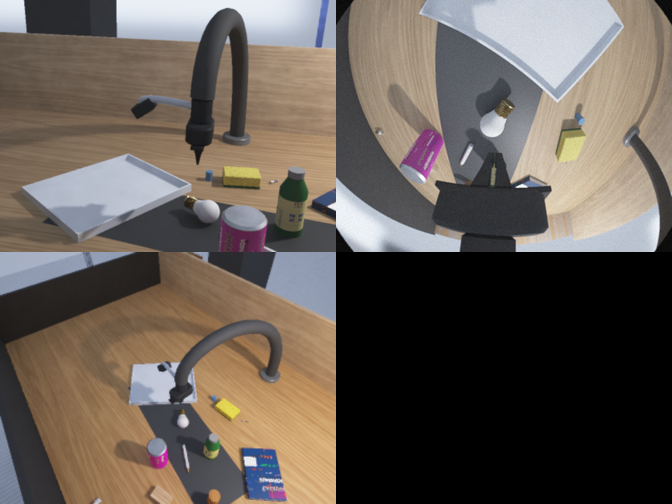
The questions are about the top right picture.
- the battery distance from fingertips: 0.442 m
- distance from camera to the cap: 0.219 m
- the bulb z-depth: 0.204 m
- the pencil distance (gripper tips): 0.189 m
- the can seen at [422, 156] distance along gripper axis: 0.033 m
- L/R of the cap w.r.t. gripper: Right
- sideways offset of the can seen at [422, 156] from fingertips: Left by 0.154 m
